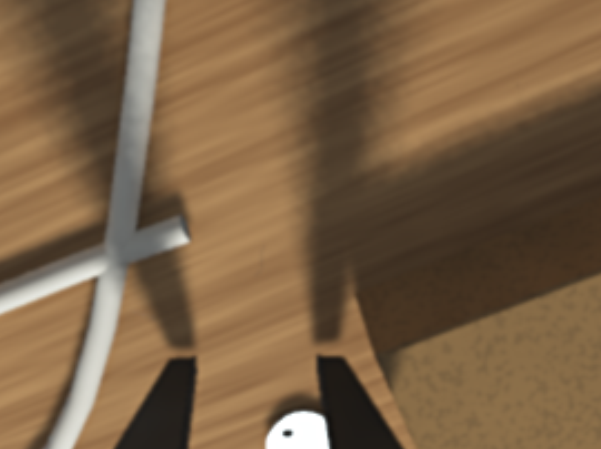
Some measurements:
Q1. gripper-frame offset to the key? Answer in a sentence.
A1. The move is 12 mm to the right, 25 mm down and 0 mm forward.

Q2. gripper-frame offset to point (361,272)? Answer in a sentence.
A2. The move is 26 mm to the right, 24 mm up and 5 mm forward.

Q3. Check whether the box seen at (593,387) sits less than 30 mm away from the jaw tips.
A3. no

